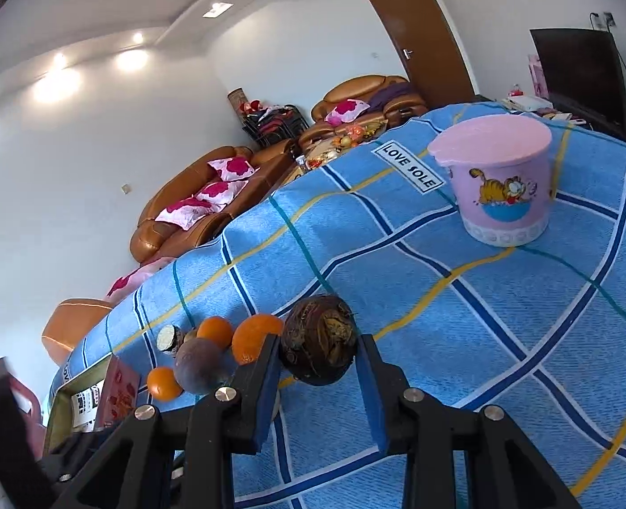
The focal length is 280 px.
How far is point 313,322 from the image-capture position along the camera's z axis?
108 millimetres

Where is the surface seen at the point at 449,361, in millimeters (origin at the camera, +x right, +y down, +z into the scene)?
(80, 62, 138)

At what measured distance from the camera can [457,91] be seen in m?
3.046

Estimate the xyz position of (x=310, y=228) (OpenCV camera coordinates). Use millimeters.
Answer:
(-3, -26, 281)

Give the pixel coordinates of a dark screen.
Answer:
[581,74]

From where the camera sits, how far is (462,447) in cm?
5.6

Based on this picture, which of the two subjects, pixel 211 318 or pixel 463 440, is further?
pixel 211 318

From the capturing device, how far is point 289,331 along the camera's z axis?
11.0 cm

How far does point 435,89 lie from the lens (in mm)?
3130

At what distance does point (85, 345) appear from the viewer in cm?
31.7

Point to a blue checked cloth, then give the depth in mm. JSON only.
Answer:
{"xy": [514, 343], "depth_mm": 125}

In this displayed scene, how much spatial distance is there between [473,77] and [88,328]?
15.478ft

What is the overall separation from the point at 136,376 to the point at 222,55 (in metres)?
4.748

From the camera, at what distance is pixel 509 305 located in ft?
0.463

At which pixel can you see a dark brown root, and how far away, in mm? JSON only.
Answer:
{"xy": [319, 341], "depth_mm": 103}

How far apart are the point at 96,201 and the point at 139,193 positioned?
499mm

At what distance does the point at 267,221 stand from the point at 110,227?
2.513 meters

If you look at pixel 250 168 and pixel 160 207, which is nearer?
pixel 160 207

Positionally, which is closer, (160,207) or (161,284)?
(161,284)

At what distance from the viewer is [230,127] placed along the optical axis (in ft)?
12.102
